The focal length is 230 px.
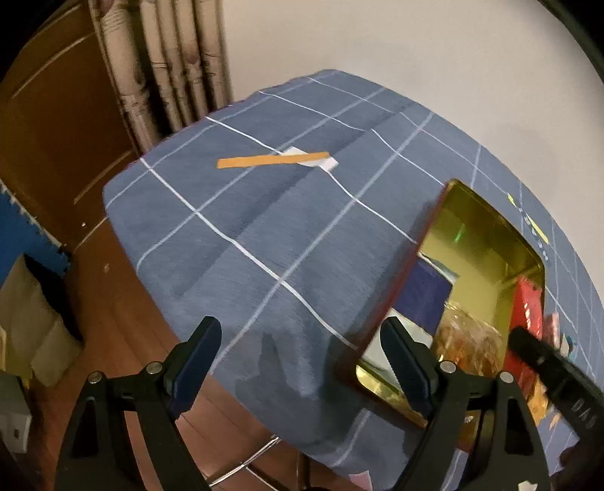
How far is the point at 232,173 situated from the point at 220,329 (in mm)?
199

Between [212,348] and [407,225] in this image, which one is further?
[407,225]

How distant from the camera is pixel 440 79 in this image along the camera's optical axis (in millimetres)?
311

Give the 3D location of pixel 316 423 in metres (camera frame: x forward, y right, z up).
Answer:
(0.142, 0.012, -0.126)

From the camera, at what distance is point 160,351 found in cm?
61.4

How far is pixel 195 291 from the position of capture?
180 mm

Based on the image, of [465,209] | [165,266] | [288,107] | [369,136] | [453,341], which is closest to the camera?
[453,341]

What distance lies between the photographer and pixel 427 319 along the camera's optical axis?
0.168 meters

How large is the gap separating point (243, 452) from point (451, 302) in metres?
0.723

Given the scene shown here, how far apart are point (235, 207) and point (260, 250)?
65mm

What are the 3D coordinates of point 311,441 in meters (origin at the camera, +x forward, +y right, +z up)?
(0.135, 0.008, -0.140)

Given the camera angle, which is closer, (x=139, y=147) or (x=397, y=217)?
(x=397, y=217)

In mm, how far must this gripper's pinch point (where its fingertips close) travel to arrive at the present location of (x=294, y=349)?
51

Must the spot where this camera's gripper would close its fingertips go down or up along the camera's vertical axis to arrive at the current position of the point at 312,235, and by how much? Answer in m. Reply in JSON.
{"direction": "up", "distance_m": 0.054}

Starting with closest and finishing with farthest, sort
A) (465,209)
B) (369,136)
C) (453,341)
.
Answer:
(453,341), (465,209), (369,136)

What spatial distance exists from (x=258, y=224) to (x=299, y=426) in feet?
0.566

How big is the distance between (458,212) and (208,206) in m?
0.288

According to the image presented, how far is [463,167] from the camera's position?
0.297 metres

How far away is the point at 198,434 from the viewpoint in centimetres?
52.6

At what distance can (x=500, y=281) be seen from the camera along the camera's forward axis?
0.675ft

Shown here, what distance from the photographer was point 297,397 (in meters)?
0.151

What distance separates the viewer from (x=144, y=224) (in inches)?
8.34

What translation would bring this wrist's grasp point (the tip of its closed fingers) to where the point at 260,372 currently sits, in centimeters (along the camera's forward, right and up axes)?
(2.7, -3.0, -5.2)

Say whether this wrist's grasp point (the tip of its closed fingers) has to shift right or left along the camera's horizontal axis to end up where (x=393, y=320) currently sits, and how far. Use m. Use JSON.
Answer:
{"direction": "right", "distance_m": 0.044}

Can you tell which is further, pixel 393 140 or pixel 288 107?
pixel 288 107

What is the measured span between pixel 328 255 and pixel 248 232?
7.4 centimetres

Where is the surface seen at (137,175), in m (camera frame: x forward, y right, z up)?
(0.245, -0.223, 0.111)
